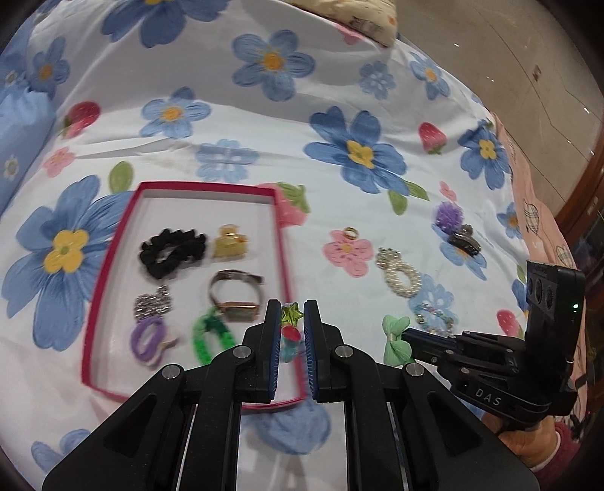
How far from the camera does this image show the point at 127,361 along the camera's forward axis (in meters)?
0.17

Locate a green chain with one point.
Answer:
(210, 336)

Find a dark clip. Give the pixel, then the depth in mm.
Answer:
[464, 242], 406 mm

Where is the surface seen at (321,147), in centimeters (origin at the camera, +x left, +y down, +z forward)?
(-6.6, -22.0, 47.0)

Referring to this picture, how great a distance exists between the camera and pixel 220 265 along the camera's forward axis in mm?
271

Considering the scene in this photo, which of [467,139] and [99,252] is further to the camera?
[467,139]

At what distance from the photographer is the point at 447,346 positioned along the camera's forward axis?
141 mm

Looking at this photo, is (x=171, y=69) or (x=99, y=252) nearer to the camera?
(x=99, y=252)

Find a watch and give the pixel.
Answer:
(234, 297)

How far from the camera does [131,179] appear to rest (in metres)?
0.31

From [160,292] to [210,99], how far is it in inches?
15.29

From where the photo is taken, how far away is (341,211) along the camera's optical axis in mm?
373

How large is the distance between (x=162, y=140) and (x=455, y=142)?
2.657ft

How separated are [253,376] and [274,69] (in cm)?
50.8

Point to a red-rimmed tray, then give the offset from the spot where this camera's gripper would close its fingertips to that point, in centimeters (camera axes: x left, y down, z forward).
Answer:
(125, 234), offset (21.7, -5.2, 11.8)

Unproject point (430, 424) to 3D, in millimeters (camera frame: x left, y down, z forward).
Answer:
(-39, 49, 42)

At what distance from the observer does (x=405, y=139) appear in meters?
0.55

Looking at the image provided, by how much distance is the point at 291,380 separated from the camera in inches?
7.79

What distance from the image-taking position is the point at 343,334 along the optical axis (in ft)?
0.80

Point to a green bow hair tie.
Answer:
[395,338]

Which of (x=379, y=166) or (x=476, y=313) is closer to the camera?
(x=476, y=313)

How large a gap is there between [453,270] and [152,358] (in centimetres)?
47.3

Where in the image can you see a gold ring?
[351,232]
